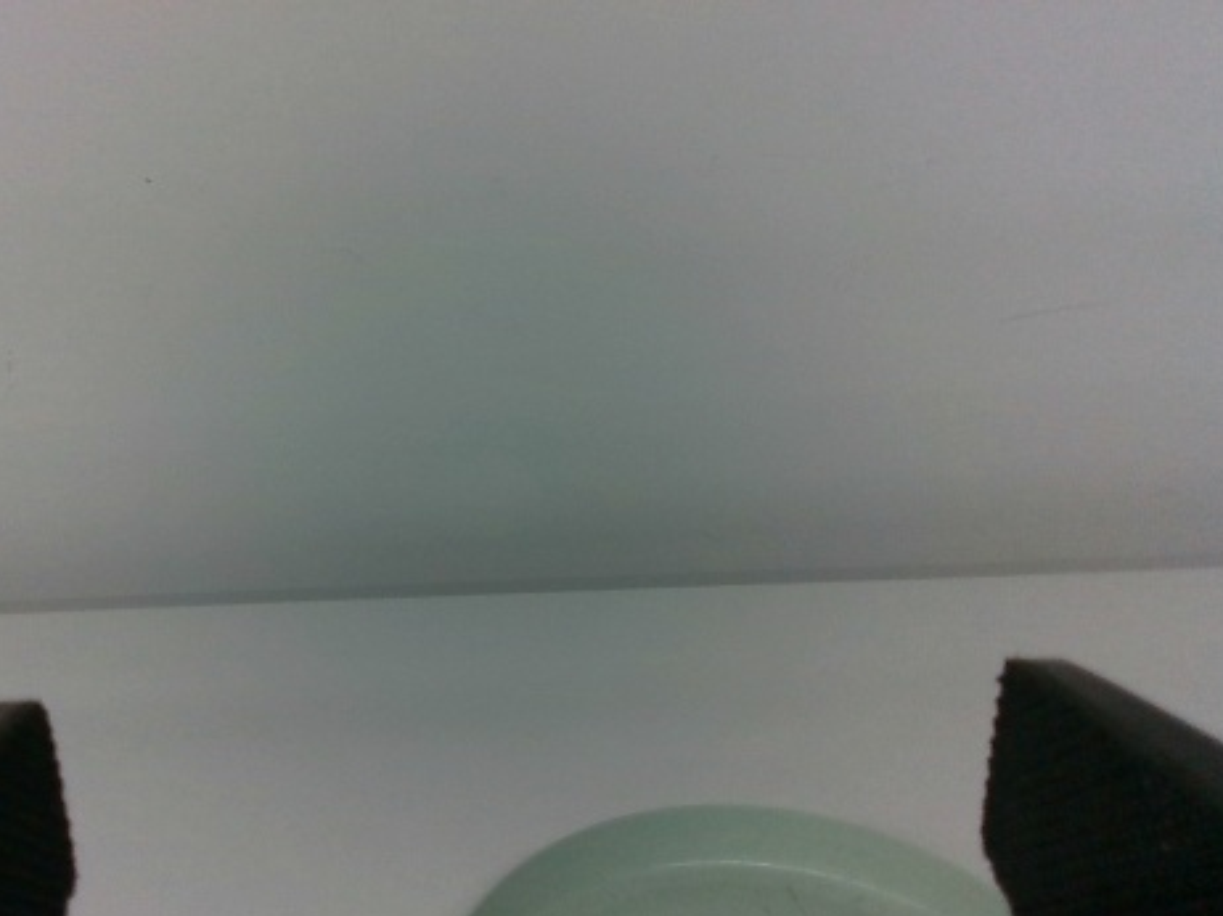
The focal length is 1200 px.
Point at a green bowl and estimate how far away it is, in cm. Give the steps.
Pixel: (684, 877)
Edge pixels: (504, 878), (978, 878)
Span in pixels = 978 - 504 = 474 px
True span ~ 15.7 cm
Depth = focal length * true span / span in pixels = 1200 * 15.7 / 474 = 39.7 cm
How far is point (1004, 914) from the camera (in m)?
0.386
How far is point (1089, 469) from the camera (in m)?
0.678
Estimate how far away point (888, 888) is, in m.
0.405
